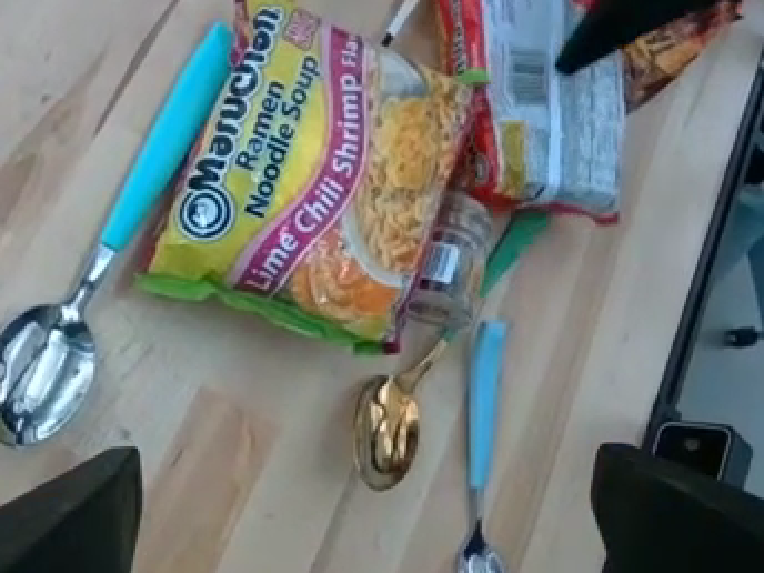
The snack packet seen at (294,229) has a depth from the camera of 11.2 inches.
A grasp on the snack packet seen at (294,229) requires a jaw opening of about 4.0 inches.
